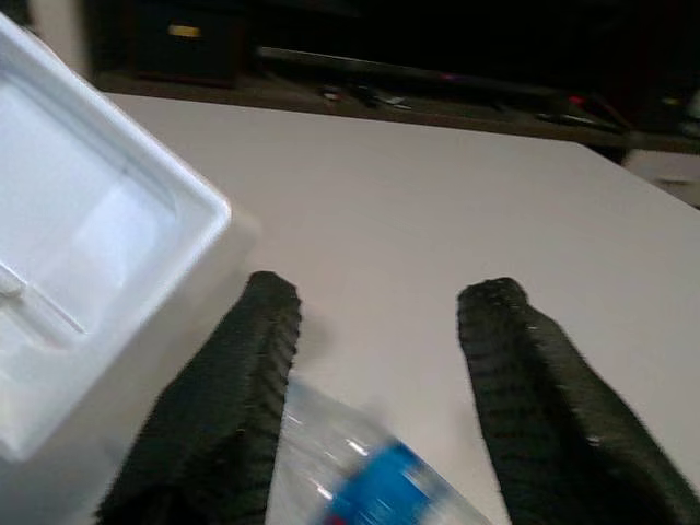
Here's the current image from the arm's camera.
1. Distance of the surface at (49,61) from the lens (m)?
0.149 metres
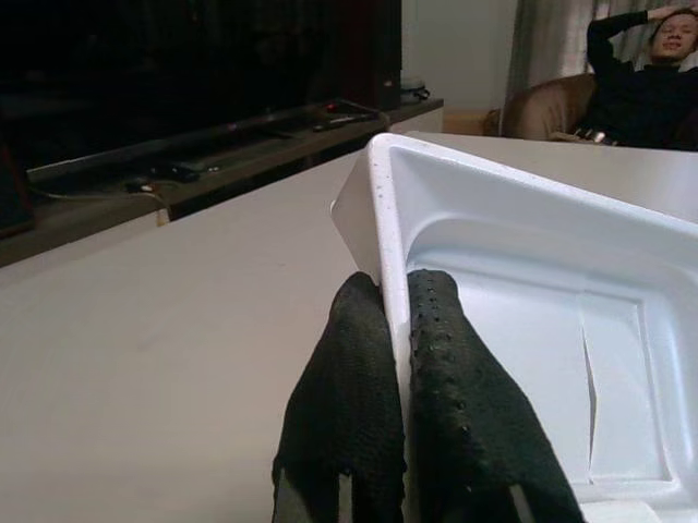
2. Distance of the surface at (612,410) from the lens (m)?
0.140 metres
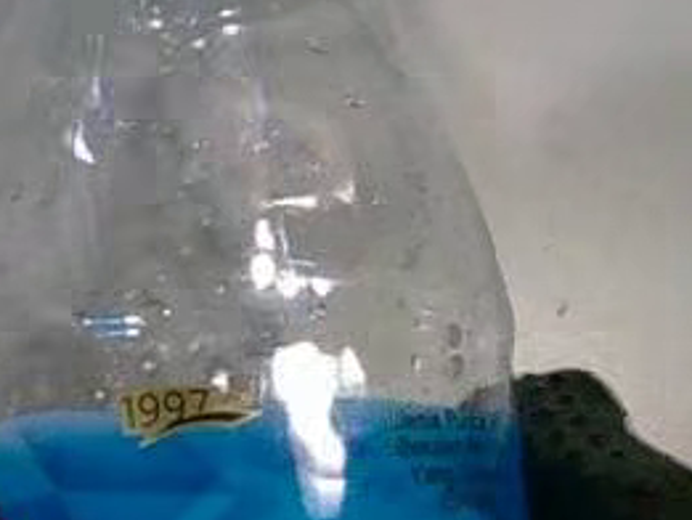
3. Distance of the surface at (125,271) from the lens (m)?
0.079 metres
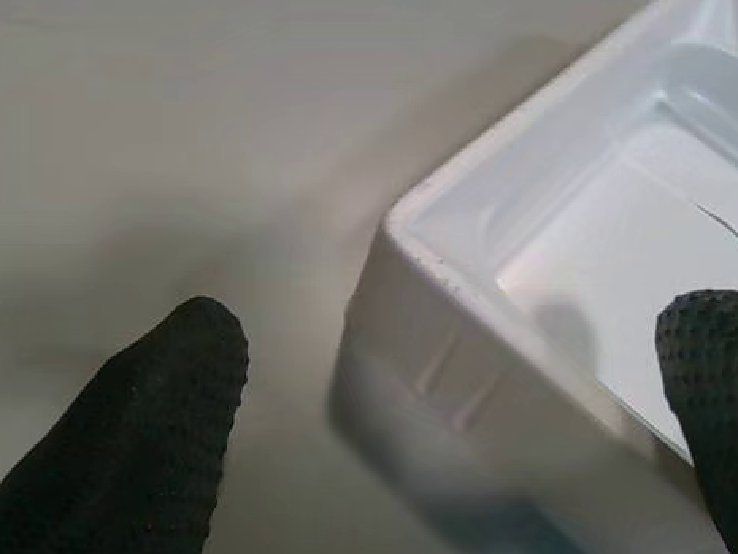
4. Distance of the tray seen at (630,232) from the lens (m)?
0.169 metres
